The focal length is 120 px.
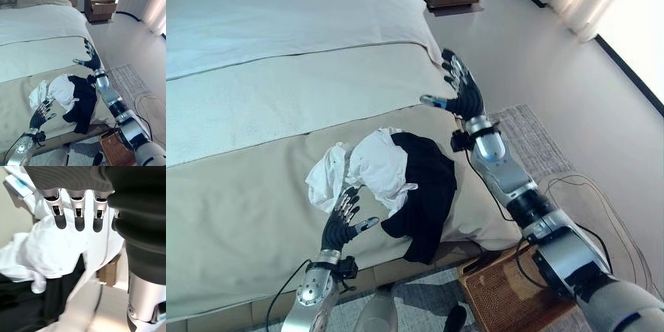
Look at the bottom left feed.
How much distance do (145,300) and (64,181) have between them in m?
0.107

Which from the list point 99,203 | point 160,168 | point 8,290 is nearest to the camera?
point 160,168

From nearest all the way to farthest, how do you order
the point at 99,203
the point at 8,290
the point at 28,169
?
1. the point at 28,169
2. the point at 99,203
3. the point at 8,290

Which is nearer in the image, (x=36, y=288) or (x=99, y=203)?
(x=99, y=203)

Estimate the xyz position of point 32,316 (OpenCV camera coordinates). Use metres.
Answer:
(-0.138, 0.184, 0.334)

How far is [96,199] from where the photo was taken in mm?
148

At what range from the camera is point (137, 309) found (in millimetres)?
107

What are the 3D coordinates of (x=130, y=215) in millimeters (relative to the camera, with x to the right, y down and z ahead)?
(26, -18, 67)

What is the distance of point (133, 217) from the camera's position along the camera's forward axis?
0.066 metres

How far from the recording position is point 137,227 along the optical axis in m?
0.068

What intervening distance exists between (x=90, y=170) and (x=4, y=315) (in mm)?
338

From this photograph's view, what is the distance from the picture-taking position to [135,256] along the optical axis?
8.0 cm

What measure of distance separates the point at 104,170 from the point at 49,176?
1.55 inches

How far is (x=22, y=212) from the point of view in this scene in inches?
11.71

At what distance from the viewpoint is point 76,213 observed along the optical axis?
17.3cm

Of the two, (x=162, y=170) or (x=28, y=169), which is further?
(x=28, y=169)

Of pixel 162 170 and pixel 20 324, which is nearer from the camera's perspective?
pixel 162 170

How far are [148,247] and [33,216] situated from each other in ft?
1.037

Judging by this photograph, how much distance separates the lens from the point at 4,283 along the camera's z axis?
0.897 feet

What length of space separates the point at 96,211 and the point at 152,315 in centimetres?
13.2

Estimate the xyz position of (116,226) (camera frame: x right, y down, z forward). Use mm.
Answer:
(21, -14, 80)

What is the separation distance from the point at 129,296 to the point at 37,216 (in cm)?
28.6

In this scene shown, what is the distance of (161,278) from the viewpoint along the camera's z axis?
0.077 metres
